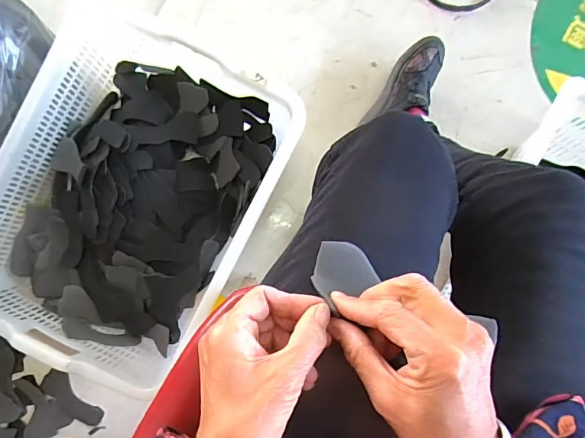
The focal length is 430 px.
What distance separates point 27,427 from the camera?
737 mm

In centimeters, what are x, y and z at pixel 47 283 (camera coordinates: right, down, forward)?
(-43.9, 11.7, 72.7)

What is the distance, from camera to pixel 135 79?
2.650 feet

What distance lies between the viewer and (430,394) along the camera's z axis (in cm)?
23.1

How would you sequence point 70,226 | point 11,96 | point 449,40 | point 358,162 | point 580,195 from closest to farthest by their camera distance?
point 358,162 < point 580,195 < point 11,96 < point 70,226 < point 449,40

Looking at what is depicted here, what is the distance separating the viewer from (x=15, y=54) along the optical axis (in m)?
0.68

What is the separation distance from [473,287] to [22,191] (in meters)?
0.71

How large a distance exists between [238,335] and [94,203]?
562 mm

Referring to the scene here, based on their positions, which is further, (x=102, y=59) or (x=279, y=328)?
(x=102, y=59)

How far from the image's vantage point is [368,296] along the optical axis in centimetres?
28.2

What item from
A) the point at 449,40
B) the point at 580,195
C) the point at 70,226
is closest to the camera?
the point at 580,195

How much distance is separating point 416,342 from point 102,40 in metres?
0.75

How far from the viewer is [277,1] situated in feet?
2.83

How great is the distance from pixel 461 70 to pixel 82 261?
790 mm

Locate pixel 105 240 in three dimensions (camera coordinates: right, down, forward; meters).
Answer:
(-0.330, 0.041, 0.732)

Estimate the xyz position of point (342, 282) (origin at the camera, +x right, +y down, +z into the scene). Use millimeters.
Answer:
(34, 47, 302)

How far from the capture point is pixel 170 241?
0.75 m

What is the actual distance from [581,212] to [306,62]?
58.3 cm

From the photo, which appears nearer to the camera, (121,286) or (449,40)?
(121,286)

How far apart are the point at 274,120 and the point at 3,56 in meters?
0.43

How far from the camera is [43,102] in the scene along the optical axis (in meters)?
0.69

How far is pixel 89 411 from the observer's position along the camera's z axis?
761 millimetres
